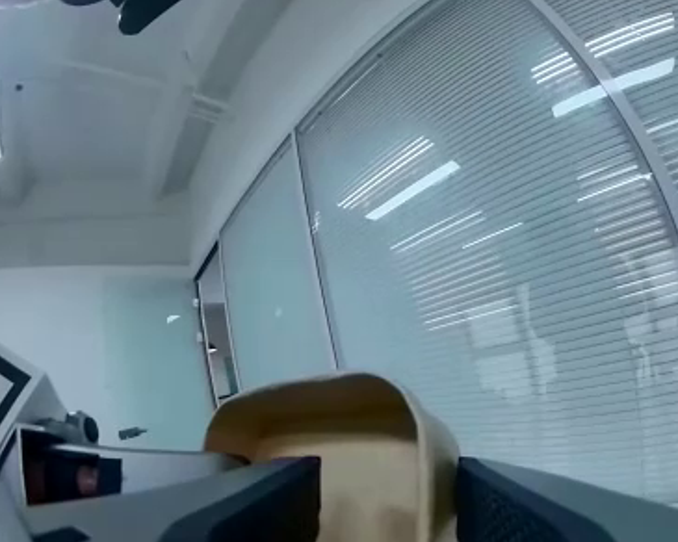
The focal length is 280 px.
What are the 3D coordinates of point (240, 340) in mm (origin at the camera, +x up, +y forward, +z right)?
(-425, 1746, -638)

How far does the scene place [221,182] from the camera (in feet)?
7.055

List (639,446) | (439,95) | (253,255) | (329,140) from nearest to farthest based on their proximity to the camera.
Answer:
(639,446) → (439,95) → (329,140) → (253,255)

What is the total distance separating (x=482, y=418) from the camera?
601mm

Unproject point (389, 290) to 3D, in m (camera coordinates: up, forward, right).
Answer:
(-0.060, 0.881, 0.158)

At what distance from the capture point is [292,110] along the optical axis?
55.29 inches

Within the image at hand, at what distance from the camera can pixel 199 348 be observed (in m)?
2.626

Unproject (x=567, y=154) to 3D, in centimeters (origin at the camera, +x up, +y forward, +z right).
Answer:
(29.5, 51.1, 50.2)

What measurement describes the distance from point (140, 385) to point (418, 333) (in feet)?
8.696

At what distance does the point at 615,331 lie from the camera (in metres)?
0.401

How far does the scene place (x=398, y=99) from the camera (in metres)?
0.919

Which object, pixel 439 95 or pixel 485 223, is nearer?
pixel 485 223

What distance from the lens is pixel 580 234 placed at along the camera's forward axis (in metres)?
0.482

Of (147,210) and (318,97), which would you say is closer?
(318,97)

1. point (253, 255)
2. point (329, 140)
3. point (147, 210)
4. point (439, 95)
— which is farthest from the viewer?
point (147, 210)

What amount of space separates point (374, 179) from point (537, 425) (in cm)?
90.2

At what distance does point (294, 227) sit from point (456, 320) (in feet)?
2.831

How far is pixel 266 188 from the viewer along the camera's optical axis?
1569 mm

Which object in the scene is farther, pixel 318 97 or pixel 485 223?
pixel 318 97

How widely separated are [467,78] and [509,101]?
17.1 centimetres

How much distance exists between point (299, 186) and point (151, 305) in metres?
2.199

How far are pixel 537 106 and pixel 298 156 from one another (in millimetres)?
1007

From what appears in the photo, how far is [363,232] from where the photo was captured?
0.990m
